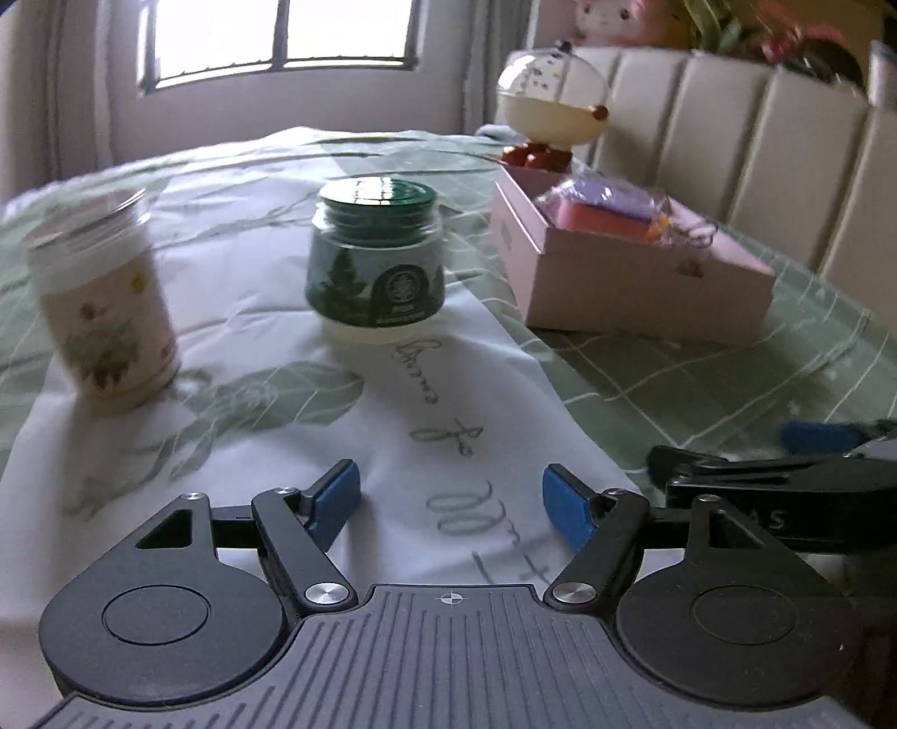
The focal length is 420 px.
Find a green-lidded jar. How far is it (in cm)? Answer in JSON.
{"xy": [378, 258], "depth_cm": 19.2}
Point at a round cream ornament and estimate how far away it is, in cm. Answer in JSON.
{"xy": [553, 101], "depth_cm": 59.3}
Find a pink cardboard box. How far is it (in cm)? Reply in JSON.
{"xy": [627, 280], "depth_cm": 23.3}
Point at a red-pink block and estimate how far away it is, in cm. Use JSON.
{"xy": [593, 216], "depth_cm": 23.8}
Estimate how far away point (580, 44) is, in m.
1.00
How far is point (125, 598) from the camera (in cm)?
4.7
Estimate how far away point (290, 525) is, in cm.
8.0
